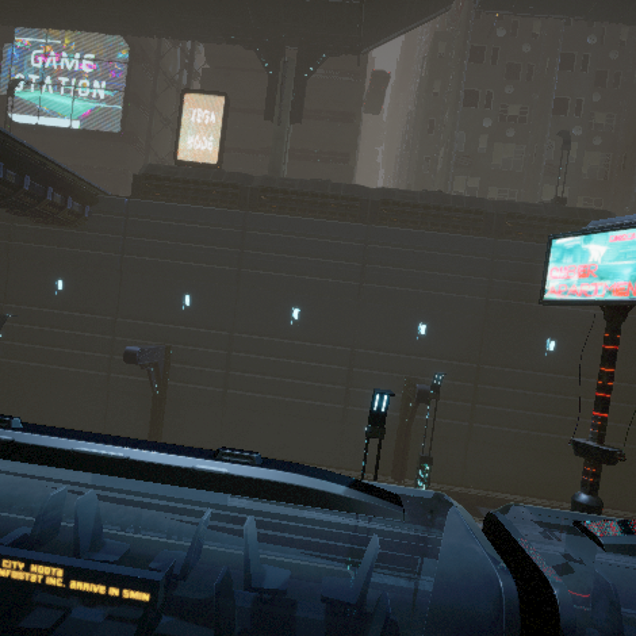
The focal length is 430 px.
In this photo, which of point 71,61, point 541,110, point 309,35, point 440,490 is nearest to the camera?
point 440,490

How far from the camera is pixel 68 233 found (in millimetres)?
21874

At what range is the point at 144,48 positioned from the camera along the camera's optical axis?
34.1 meters

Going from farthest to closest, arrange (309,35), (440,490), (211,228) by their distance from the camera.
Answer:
(309,35), (211,228), (440,490)

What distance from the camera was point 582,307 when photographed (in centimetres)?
2044

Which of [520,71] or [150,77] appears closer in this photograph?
[520,71]

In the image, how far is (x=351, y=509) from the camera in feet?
13.9

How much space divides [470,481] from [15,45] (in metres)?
43.2

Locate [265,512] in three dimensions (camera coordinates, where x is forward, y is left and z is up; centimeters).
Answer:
(1493, 185, -691)

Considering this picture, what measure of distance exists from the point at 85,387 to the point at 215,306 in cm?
792

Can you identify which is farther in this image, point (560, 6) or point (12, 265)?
point (560, 6)

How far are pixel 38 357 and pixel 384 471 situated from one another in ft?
60.1

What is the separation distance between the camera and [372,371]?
20839 mm

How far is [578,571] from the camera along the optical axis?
8.49m

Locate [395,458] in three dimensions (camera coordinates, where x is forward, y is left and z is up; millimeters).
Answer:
(20299, -3695, -6713)

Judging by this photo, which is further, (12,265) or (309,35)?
(309,35)

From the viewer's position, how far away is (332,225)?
21134mm

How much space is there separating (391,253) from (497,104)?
1746 centimetres

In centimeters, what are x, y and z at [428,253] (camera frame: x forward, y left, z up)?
(2083, -522, 299)

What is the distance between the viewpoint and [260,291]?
70.3ft

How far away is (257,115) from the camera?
32.5 m

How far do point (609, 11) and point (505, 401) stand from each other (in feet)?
74.5

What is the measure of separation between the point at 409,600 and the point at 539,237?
681 inches
